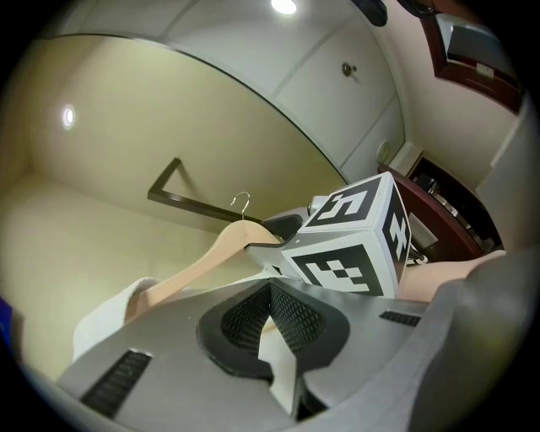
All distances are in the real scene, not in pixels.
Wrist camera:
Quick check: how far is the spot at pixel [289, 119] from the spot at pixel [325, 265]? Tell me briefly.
My estimate is 456 mm.
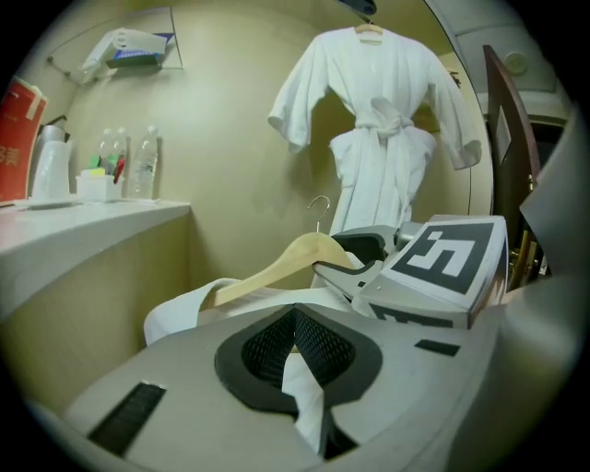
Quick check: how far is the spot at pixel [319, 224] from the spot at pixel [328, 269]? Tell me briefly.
My estimate is 424 mm.
